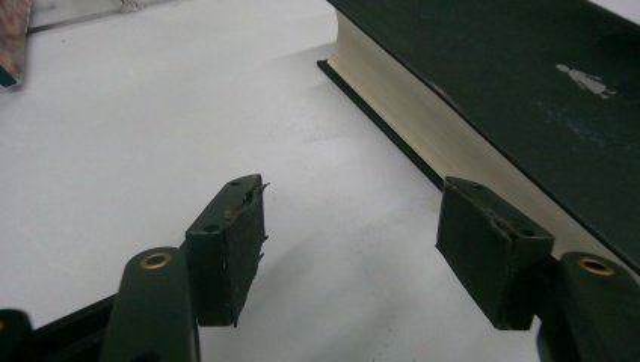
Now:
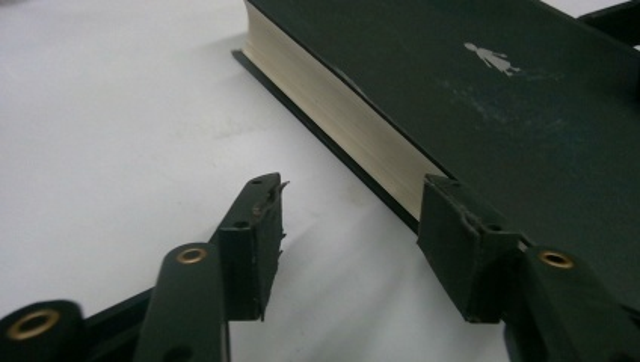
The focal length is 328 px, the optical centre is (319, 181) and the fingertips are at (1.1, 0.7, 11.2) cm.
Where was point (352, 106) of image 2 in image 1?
[439, 119]
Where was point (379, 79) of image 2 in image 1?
[474, 96]
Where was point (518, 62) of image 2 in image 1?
[614, 85]
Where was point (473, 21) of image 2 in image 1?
[566, 44]
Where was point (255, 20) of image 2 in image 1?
[346, 32]
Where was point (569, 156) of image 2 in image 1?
out of view
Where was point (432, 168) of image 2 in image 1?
[527, 185]
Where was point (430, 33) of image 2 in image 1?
[522, 53]
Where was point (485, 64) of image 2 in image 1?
[578, 85]
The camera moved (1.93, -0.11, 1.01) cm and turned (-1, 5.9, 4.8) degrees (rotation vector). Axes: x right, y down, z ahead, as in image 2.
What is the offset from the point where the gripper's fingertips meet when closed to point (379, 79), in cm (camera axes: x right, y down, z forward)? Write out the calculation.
In image 1: (474, 96)
Lens distortion: small
Without the rotation = (474, 96) rotated by (1, -5.9, -4.8) degrees = (428, 83)
Disparity in x = 428 - 379 = 49 px
Pixels from centre = 428 - 319 = 109 px
Depth = (focal length * move right - pixels from centre * move ahead) / disparity = (328 * 1.93 - 109 * 1.01) / 49 = (633.04 - 110.09) / 49 = 522.95 / 49 = 10.7 cm
Right of the camera = (x - centre x) * depth / focal length = (379 - 319) * 10.7 / 328 = 2.0 cm
Down from the camera = (y - centre y) * depth / focal length = (79 - 181) * 10.7 / 328 = -3.3 cm
Offset = (right, down, depth) - fingertips = (2.0, -3.3, 10.7) - (1.1, 0.7, 11.2) = (0.9, -4.0, -0.5) cm
Between the fingers? no
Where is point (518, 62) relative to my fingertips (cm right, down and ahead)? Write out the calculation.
In image 1: (614, 85)
Lens distortion: small
Without the rotation = (614, 85) rotated by (1, -5.9, -4.8) degrees = (551, 65)
Disparity in x = 551 - 518 = 33 px
Pixels from centre = 551 - 319 = 232 px
Depth = (focal length * move right - pixels from centre * move ahead) / disparity = (328 * 1.93 - 232 * 1.01) / 33 = (633.04 - 234.32) / 33 = 398.72 / 33 = 12.1 cm
Right of the camera = (x - centre x) * depth / focal length = (518 - 319) * 12.1 / 328 = 7.3 cm
Down from the camera = (y - centre y) * depth / focal length = (62 - 181) * 12.1 / 328 = -4.4 cm
Offset = (right, down, depth) - fingertips = (7.3, -4.4, 12.1) - (1.1, 0.7, 11.2) = (6.2, -5.1, 0.9) cm
Between the fingers? no
